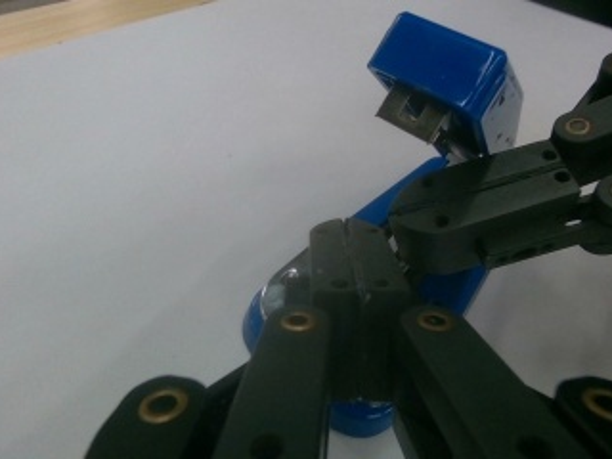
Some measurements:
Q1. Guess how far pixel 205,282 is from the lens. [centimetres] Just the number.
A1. 15.0

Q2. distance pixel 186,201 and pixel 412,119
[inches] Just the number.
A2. 4.2

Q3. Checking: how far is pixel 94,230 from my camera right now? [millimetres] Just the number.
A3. 158

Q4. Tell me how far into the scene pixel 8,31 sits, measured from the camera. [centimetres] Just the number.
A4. 28.4

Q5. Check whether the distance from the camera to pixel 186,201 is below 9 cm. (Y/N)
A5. N.

